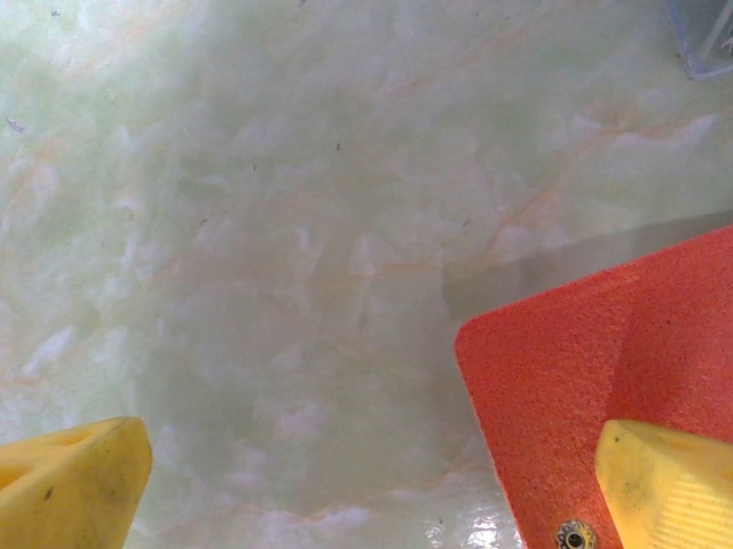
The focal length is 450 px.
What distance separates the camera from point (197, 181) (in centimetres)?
14.7

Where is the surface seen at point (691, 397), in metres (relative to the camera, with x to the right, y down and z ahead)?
(0.067, 0.025, 0.092)

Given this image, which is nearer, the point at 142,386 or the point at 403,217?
the point at 403,217

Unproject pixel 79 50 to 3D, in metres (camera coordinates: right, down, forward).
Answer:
(-0.106, -0.083, 0.165)

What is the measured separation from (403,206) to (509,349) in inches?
1.90

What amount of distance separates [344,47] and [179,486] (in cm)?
14.9

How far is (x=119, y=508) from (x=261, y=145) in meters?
0.102

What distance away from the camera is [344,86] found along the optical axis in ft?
0.434

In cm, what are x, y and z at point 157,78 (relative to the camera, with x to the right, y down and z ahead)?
(-7.2, -6.7, 15.3)

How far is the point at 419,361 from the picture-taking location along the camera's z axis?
0.406 ft

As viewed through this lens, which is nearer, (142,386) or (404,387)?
(404,387)

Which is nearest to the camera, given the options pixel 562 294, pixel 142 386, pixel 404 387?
pixel 562 294

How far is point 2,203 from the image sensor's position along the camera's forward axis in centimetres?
17.6

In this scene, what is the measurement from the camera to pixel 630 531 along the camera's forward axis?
0.081m

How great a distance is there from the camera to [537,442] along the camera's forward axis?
101 millimetres

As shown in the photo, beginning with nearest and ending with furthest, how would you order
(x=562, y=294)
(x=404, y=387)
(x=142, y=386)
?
(x=562, y=294)
(x=404, y=387)
(x=142, y=386)

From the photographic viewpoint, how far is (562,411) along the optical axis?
0.099 metres

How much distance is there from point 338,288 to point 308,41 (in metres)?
0.076

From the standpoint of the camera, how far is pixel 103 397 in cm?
15.8

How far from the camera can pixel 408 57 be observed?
12.6 centimetres

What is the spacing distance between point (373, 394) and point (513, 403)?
0.133 feet

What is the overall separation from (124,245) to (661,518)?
165 millimetres

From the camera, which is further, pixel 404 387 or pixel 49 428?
pixel 49 428
